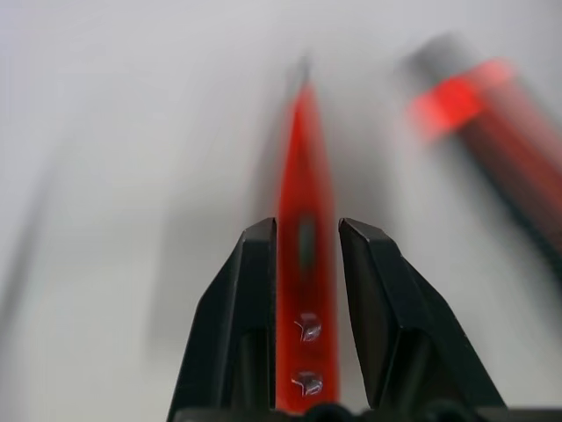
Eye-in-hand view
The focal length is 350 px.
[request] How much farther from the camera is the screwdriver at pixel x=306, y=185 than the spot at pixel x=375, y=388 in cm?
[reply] 3.6
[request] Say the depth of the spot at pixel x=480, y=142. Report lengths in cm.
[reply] 11.5
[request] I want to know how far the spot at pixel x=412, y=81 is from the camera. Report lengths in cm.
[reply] 12.0
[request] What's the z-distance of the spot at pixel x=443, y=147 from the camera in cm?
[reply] 11.5
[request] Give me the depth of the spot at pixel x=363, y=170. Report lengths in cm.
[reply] 11.2
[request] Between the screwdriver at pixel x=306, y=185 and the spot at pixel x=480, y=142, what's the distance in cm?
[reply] 6.2
